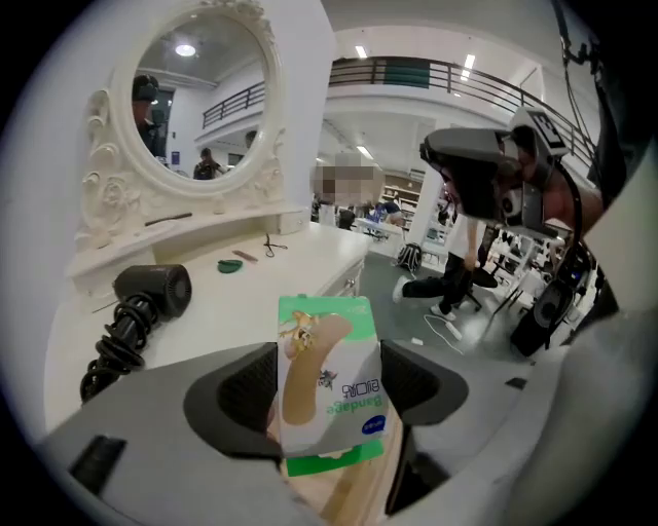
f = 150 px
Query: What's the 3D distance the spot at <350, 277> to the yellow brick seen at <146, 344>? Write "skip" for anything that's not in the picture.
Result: skip
